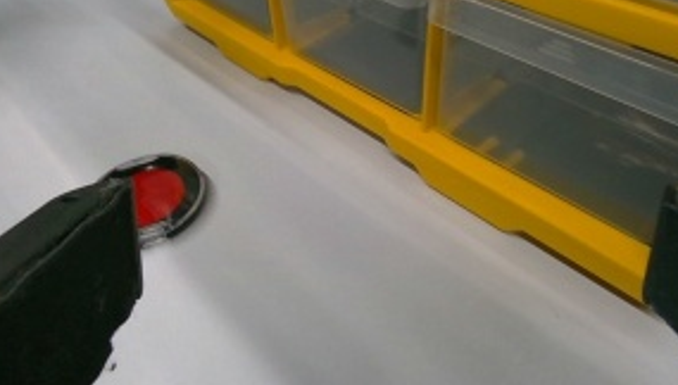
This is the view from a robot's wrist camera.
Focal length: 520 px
Which sits closer to the camera, point column 614, row 1 or point column 622, row 136, in this frame?
Answer: Should be point column 614, row 1.
How far does the disc near column 158, row 196 lie from the point of view of this shot?
Answer: Approximately 26.9 centimetres.
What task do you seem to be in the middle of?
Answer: I seem to be reaching for a small round object on a white surface next to a drawer unit.
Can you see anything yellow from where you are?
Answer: Yes, the frame of the drawer unit is yellow.
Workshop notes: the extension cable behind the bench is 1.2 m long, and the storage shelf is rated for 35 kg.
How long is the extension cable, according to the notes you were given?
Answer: 1.2 m
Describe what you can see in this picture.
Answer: Dark gripper fingers are at the edges of the view, with a small round red-and-black item and a yellow unit with clear drawers on a white surface.
point column 5, row 112 or the organizer near column 455, row 167 nearer to camera
Answer: The organizer near column 455, row 167 sits closer.
Looking from the camera, how much further away is point column 538, row 279 than point column 653, row 148?
Answer: 4.4 centimetres more distance.
